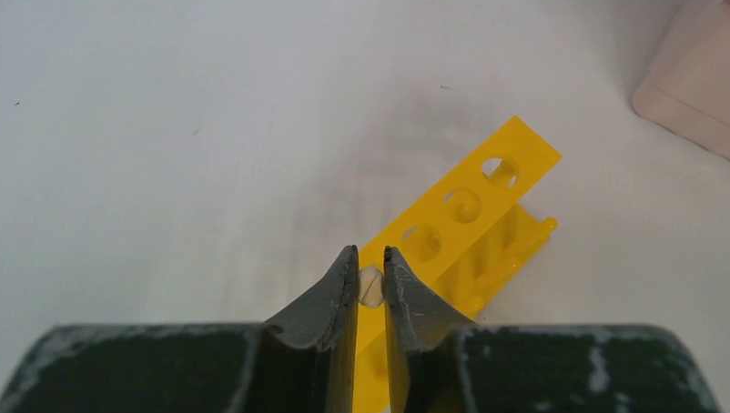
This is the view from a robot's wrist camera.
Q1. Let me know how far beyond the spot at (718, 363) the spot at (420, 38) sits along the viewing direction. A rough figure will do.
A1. Just about 4 inches.

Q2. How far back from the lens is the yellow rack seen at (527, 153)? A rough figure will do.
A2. 9 inches, roughly.

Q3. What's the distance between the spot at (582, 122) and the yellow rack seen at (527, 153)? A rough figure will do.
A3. ~6 inches

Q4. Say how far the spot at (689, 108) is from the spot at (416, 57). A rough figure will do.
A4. My estimate is 9 inches.

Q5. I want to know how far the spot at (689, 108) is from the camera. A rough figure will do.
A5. Roughly 12 inches from the viewpoint.

